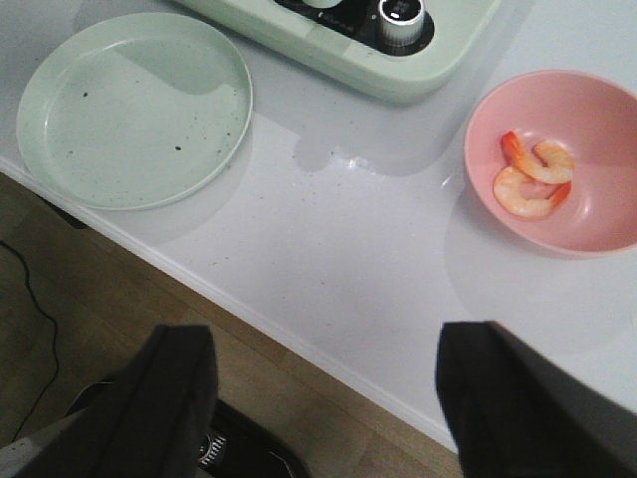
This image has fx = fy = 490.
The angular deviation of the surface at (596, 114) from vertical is 28°.
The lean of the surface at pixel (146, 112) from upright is 88°.
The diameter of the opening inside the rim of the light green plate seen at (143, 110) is 174 mm.
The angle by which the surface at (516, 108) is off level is 67°.
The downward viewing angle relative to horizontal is 69°.
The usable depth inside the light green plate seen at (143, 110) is 16 mm.
